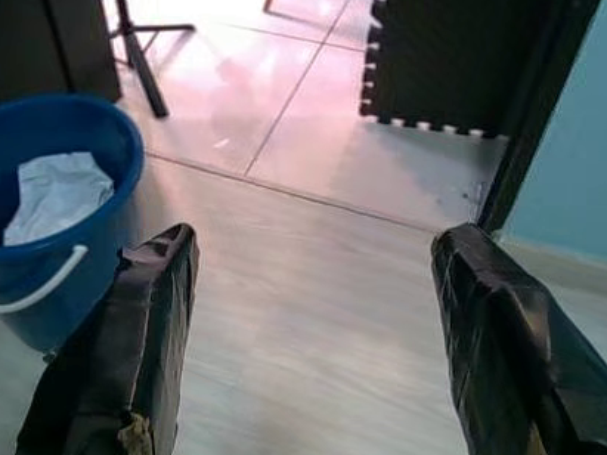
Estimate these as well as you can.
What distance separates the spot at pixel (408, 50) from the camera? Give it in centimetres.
approximately 106.8 centimetres

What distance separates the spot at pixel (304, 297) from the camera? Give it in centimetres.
approximately 97.8 centimetres

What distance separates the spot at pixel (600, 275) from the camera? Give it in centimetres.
approximately 96.7 centimetres

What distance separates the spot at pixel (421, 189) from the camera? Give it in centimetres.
approximately 115.6 centimetres

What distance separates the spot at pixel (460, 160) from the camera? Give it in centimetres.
approximately 121.4 centimetres

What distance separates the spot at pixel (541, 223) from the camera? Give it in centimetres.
approximately 94.3 centimetres

